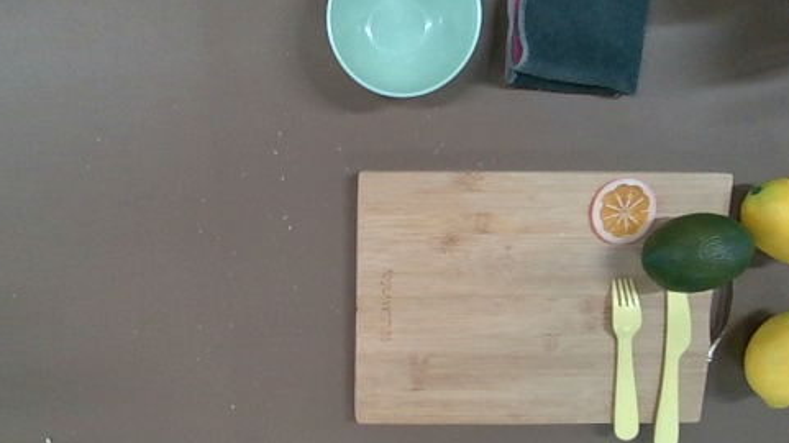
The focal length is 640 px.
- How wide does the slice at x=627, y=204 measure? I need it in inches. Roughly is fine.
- 2 inches or so.
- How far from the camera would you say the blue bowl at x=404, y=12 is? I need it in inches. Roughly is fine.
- Maybe 21 inches.
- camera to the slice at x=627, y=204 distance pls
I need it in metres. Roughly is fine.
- I'd say 0.55 metres.
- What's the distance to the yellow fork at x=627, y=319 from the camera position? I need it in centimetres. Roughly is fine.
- Looks like 57 centimetres.
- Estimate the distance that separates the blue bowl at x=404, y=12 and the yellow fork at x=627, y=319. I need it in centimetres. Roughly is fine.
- About 33 centimetres, straight-line.
